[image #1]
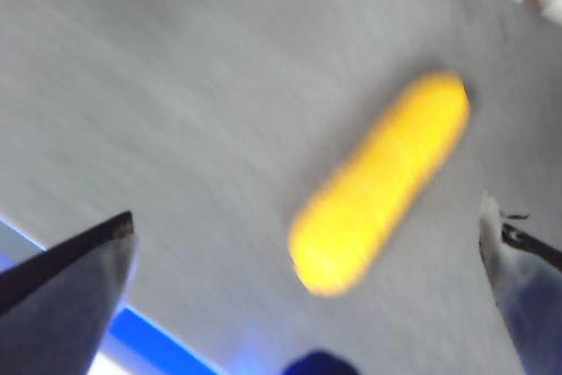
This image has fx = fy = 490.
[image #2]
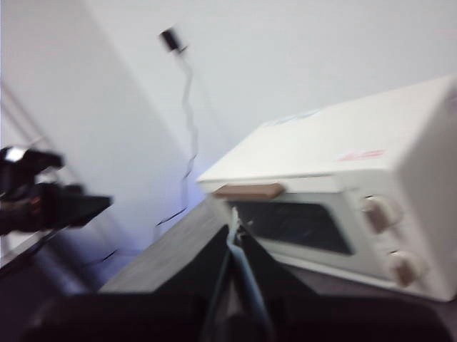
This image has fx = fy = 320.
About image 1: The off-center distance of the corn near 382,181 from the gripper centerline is 0.036 metres to the right.
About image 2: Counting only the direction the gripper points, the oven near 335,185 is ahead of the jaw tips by 0.199 metres.
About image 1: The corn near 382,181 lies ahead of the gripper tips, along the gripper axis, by 0.113 metres.
